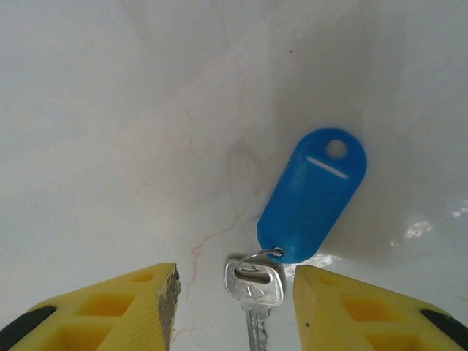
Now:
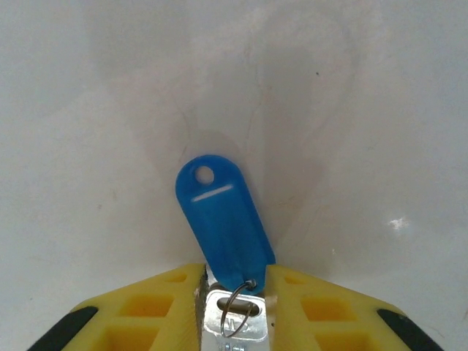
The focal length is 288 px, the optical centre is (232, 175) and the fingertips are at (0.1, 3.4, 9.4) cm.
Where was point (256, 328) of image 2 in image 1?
[272, 296]
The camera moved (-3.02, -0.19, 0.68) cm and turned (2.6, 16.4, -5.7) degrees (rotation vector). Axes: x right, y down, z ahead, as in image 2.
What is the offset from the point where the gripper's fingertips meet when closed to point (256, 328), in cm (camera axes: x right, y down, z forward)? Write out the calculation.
Same point in image 1: (272, 296)
Lens distortion: small
With the camera's turn undone = (272, 296) rotated by (-2.6, -16.4, 5.7) degrees = (176, 312)
Parallax in x = 176 - 256 = -80 px
Pixels from centre = 176 - 232 = -56 px
Depth = (focal length * move right - pixels from centre * move ahead) / parallax = (288 * (-3.02) - (-56) * 0.68) / (-80) = (-869.76 - (-38.08)) / (-80) = -831.68 / (-80) = 10.4 cm
Right of the camera = (x - centre x) * depth / focal length = (256 - 232) * 10.4 / 288 = 0.9 cm
Down from the camera = (y - centre y) * depth / focal length = (328 - 175) * 10.4 / 288 = 5.5 cm
From the fingertips = (right, down, depth) - fingertips = (0.9, 5.5, 10.4) - (0.1, 3.4, 9.4) = (0.8, 2.1, 1.0) cm
Between the fingers? no
